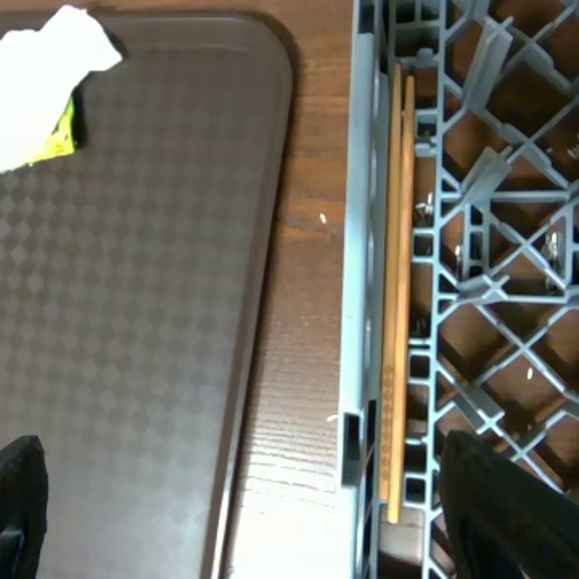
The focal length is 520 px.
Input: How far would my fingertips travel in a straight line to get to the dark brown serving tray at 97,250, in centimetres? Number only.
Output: 29.1
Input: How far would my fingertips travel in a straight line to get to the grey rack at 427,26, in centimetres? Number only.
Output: 28.7
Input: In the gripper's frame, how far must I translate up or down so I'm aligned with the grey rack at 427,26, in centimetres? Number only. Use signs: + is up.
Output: 8.3
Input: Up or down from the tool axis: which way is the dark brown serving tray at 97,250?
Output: down
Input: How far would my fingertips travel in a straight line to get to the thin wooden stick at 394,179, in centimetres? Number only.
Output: 22.6
